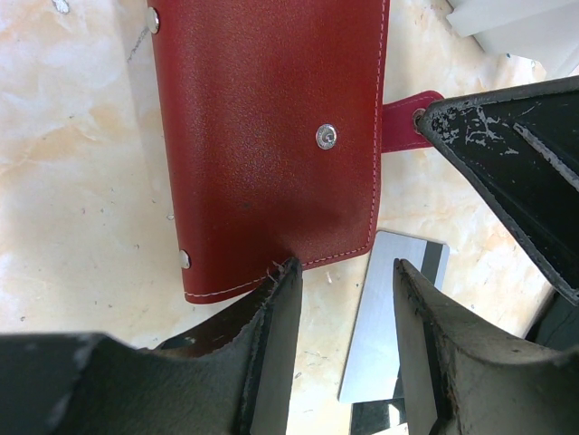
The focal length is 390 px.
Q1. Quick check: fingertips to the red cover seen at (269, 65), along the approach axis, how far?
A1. 3 centimetres.

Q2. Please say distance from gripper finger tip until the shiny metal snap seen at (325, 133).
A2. 5 centimetres.

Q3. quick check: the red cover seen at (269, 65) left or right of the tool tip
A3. Left.

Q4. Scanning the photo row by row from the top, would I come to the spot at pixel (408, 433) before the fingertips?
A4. No.

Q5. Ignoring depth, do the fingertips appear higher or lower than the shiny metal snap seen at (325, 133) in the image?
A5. Lower.

